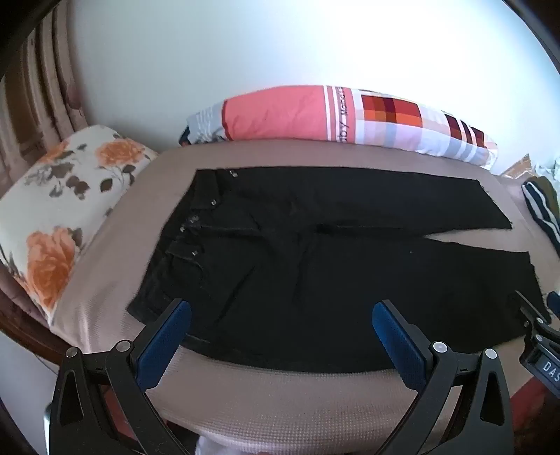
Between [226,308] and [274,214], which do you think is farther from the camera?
[274,214]

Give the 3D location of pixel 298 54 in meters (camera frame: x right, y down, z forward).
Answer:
(0.049, -0.511, 0.441)

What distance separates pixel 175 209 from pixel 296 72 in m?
0.495

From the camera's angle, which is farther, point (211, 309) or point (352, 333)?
point (211, 309)

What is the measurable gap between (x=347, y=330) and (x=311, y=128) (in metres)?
0.496

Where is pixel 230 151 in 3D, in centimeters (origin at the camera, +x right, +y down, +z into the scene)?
(-13.9, -23.6, 55.2)

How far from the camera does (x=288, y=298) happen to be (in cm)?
26.0

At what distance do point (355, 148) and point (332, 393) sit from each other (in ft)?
1.806

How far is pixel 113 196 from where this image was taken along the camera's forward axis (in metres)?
0.443

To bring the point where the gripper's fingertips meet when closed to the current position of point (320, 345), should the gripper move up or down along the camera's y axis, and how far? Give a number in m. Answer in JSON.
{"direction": "down", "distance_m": 0.089}

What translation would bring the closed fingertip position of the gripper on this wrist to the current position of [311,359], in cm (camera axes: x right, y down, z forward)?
(3.4, 10.1, 7.8)

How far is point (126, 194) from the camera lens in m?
0.470

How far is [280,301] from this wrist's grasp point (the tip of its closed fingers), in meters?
0.136

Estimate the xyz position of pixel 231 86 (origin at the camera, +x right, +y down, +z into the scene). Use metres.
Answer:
(-0.152, -0.462, 0.533)

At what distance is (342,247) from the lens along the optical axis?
1.002ft

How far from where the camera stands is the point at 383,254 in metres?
0.294

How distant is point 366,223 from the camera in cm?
33.1

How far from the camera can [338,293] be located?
26.0cm

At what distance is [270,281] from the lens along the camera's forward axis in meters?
0.277

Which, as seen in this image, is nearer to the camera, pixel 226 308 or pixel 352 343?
pixel 352 343

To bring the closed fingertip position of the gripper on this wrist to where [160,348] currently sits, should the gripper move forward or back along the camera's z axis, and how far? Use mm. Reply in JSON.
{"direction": "back", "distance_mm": 59}

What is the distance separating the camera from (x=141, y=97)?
0.548m

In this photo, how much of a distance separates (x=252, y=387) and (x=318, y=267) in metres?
0.175

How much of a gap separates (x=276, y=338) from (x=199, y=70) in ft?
2.412

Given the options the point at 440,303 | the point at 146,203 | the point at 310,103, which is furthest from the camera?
the point at 310,103

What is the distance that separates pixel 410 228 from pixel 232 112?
1.786 ft

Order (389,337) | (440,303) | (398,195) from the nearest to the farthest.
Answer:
(389,337)
(440,303)
(398,195)
